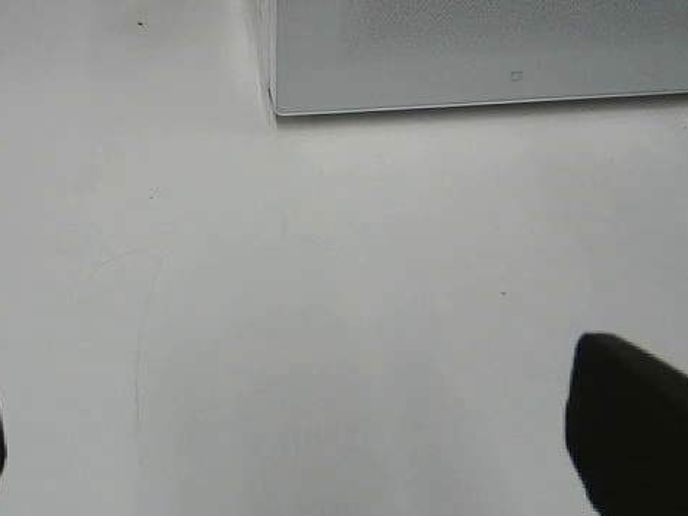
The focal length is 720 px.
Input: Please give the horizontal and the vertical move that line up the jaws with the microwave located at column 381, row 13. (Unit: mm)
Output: Shift it 71 mm right and 40 mm up.
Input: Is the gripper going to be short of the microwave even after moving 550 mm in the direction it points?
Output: Nope
